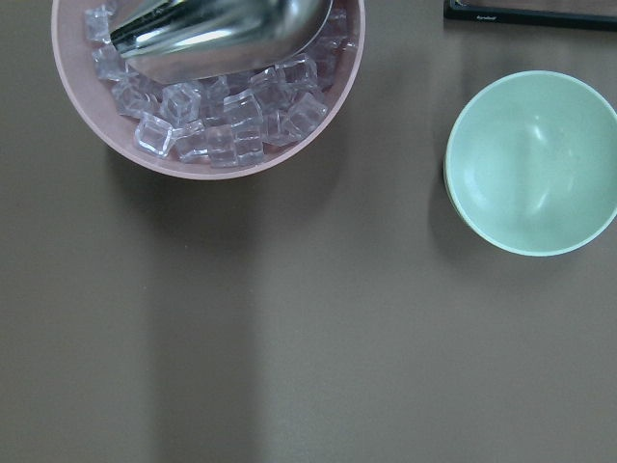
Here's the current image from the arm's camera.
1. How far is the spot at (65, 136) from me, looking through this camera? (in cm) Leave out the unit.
38.3
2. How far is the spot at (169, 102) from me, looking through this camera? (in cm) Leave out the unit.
32.3
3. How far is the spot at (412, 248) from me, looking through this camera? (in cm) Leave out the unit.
38.4
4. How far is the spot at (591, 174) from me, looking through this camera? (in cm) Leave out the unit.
35.0
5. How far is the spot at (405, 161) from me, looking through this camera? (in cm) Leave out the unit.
38.4
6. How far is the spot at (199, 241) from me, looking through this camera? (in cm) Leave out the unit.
38.3
